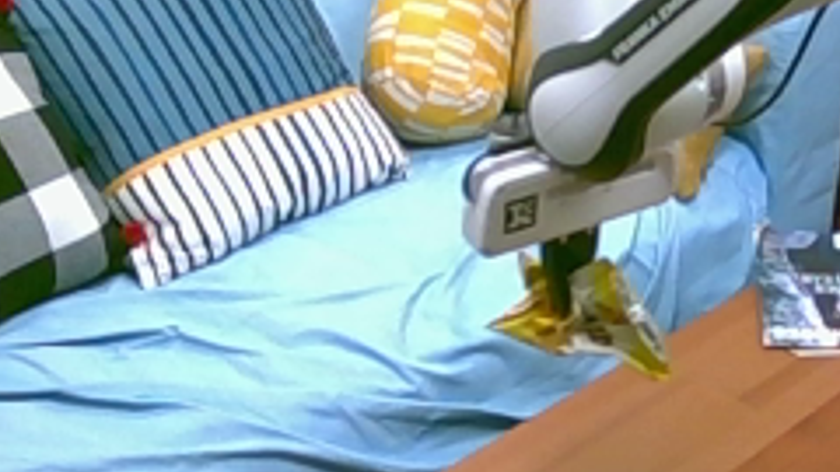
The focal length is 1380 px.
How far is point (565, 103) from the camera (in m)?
0.94
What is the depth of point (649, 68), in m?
0.90
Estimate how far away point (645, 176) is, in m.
1.18
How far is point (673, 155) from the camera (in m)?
1.18
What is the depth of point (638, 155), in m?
0.95
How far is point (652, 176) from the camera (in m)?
1.18
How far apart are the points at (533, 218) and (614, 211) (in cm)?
8.4
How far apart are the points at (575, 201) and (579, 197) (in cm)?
0.4
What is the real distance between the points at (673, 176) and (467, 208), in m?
0.19
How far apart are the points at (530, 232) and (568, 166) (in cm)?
17.3
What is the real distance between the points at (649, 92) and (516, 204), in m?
0.23
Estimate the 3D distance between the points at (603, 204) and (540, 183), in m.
0.08
